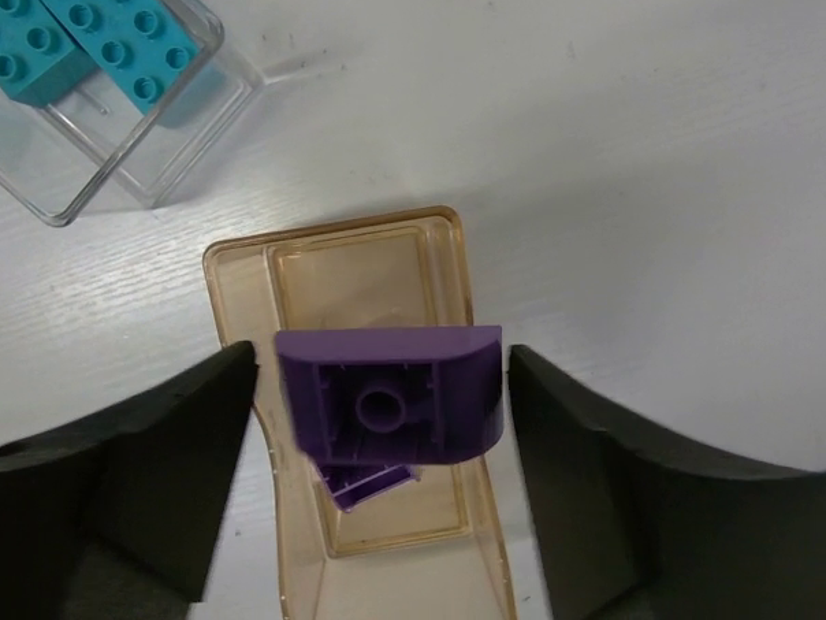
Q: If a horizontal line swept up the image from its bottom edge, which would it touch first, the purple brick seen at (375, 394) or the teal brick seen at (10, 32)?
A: The purple brick.
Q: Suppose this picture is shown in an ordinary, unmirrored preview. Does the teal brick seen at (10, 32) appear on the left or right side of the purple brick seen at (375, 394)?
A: Left.
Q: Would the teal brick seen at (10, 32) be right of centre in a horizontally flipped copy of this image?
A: Yes.
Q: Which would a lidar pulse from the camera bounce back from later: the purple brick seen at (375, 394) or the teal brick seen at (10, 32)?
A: The teal brick.
